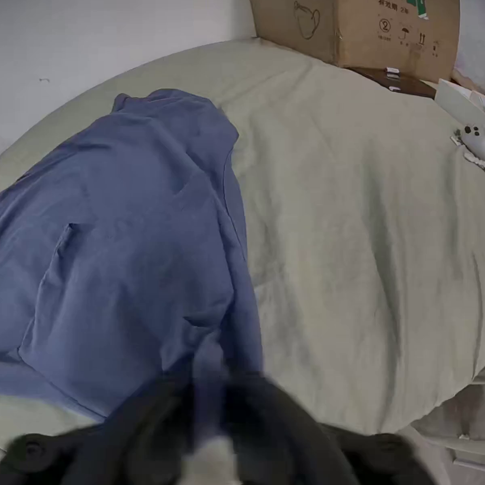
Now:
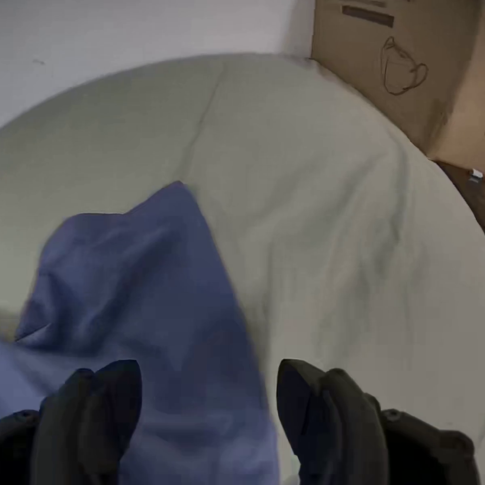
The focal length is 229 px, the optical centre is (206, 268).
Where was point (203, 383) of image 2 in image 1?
[193, 139]
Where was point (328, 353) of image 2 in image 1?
[255, 120]
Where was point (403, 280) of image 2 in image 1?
[300, 100]
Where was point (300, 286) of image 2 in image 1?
[236, 108]
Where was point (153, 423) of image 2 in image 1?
[170, 159]
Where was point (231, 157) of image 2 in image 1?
[199, 87]
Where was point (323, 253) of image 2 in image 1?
[248, 99]
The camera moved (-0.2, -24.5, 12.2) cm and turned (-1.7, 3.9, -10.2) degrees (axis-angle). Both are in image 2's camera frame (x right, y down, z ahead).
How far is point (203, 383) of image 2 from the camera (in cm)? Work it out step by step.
Match in image 1: (193, 139)
Lens distortion: too large to triangulate
Depth ≈ 13.3 cm
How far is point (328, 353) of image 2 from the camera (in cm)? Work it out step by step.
Match in image 1: (255, 120)
Lens distortion: too large to triangulate
Depth ≈ 13.3 cm
